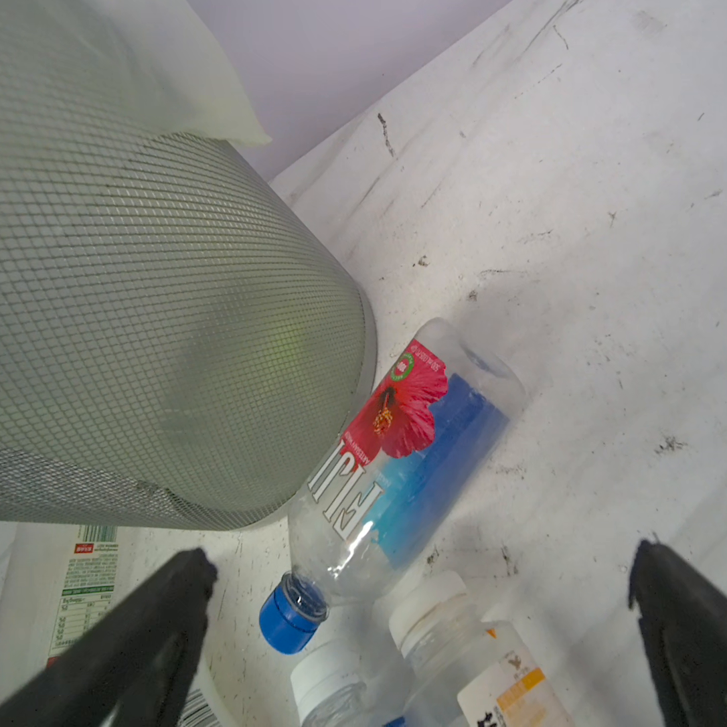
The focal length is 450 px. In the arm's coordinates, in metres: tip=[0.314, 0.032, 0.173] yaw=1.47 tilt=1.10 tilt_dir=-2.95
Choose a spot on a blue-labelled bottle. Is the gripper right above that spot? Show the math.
Blue-labelled bottle: pixel (372, 505)
Going straight down, the gripper lands at: (586, 600)
Offset right in the image ≈ -0.081 m
Offset up in the image ≈ 0.036 m
Image right, in the arm's axes = (cos(yaw), sin(yaw)) = (cos(1.47), sin(1.47)) = (0.101, 0.995)
Image up, in the arm's axes = (-sin(yaw), cos(yaw)) = (-0.995, 0.101)
Move = offset right × image right + offset up × image up = -0.081 × (0.101, 0.995) + 0.036 × (-0.995, 0.101) = (-0.044, -0.077) m
Goal = tip + move = (0.314, 0.032) + (-0.044, -0.077) = (0.270, -0.045) m
Distance to move = √((-0.044)² + (-0.077)²) = 0.089 m
Lined up (within 0.02 m)? 0.089 ≥ 0.02, so no
